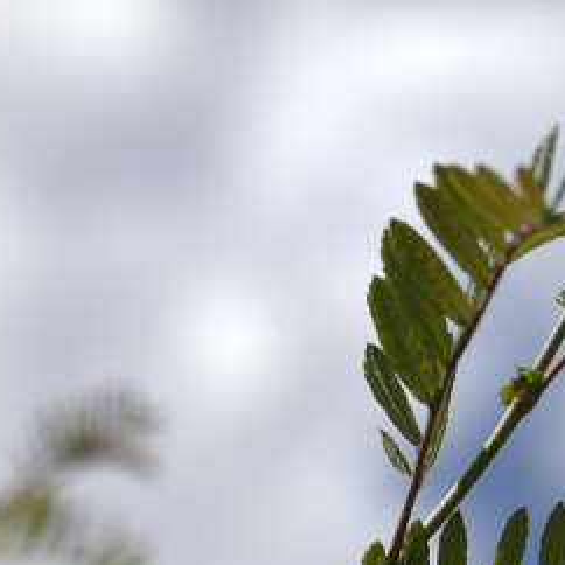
What's the z-distance of the green leaflet seen at (x=405, y=342) from the camera?
[1] 341 mm
[2] 182 mm
[3] 97 mm
[4] 639 mm
1
What's the z-distance of the spot at (x=409, y=381) from the camera?
[1] 343 mm
[2] 207 mm
[3] 568 mm
1
What's the z-distance of the spot at (x=484, y=187) from the camera?
[1] 443 mm
[2] 314 mm
2
What's the z-distance of the spot at (x=470, y=180) from the camera?
[1] 315 mm
[2] 666 mm
1
